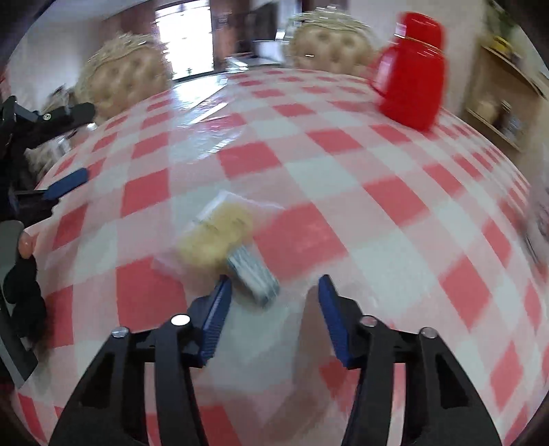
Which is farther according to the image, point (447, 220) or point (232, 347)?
point (447, 220)

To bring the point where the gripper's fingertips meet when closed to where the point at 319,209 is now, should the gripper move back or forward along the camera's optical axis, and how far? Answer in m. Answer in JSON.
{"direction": "forward", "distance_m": 0.041}

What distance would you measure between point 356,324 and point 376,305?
5.6 centimetres

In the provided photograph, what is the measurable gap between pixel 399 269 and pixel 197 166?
0.211 meters

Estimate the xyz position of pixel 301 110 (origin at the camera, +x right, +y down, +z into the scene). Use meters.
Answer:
(0.043, -0.189, 0.302)

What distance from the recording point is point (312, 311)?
0.120 m

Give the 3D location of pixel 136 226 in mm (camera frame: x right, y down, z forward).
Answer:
(-123, -1, 158)

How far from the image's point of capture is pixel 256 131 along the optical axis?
0.835 ft

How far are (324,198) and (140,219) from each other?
166 mm

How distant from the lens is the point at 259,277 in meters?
0.113

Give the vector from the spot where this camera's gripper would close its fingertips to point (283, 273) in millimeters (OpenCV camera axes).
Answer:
(4, -7, 7)

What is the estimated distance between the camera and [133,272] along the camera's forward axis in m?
0.131

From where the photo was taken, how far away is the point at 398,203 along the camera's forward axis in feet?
0.578

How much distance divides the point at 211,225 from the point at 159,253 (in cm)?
5.4

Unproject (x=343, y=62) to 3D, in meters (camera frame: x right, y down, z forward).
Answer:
(0.346, -0.845, 0.792)

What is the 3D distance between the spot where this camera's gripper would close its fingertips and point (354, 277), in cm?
5.3

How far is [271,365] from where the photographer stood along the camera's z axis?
0.100m

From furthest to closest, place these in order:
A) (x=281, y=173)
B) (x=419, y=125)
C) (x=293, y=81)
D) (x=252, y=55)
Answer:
(x=252, y=55)
(x=293, y=81)
(x=419, y=125)
(x=281, y=173)

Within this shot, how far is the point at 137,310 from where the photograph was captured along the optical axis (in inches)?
4.50

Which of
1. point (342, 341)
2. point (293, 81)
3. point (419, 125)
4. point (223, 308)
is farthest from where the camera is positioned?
point (293, 81)

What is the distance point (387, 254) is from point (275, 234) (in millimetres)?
87

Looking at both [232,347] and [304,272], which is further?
[304,272]

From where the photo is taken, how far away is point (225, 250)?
0.125 metres

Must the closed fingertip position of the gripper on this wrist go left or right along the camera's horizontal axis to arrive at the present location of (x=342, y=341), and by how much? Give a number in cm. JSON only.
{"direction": "right", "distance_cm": 2.5}

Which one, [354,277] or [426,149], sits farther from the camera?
[426,149]

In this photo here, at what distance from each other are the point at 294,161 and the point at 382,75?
0.930ft

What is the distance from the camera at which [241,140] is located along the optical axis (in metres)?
0.239
